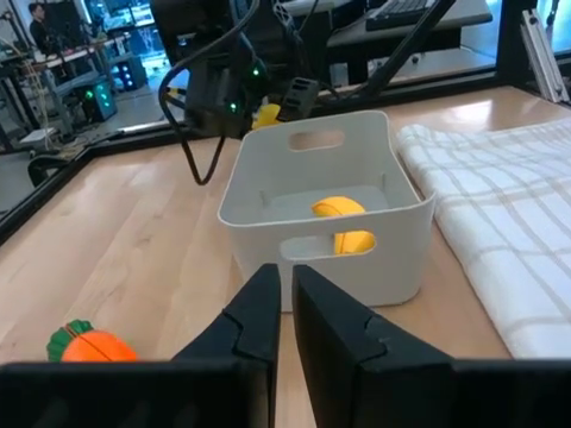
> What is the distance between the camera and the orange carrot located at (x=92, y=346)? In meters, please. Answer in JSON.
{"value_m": 0.245}
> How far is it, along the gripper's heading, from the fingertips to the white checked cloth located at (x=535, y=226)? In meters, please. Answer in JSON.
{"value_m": 0.168}
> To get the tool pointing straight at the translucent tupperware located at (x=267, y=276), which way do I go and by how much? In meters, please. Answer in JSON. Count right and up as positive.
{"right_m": -0.007, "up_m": 0.009}
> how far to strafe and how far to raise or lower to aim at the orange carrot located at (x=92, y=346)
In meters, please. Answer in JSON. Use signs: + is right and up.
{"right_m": -0.113, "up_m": -0.105}
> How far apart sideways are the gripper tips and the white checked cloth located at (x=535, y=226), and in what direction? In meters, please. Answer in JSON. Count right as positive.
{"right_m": 0.199}
